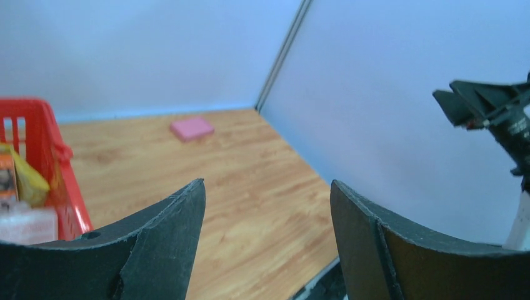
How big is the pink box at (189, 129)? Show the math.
Actual span ≈ 13.7 cm
Edge pixels: (173, 133), (210, 125)
Apparent span = √((210 − 173)² + (133 − 125)²) = 38 px
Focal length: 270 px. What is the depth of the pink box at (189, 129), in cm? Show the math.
Depth = focal length × actual span ÷ apparent span = 270 × 13.7 ÷ 38 = 97.3 cm
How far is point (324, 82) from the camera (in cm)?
104.6
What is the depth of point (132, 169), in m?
0.721
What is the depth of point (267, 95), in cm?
126.1
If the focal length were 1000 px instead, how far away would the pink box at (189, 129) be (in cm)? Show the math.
Depth = focal length × actual span ÷ apparent span = 1000 × 13.7 ÷ 38 = 360.5 cm
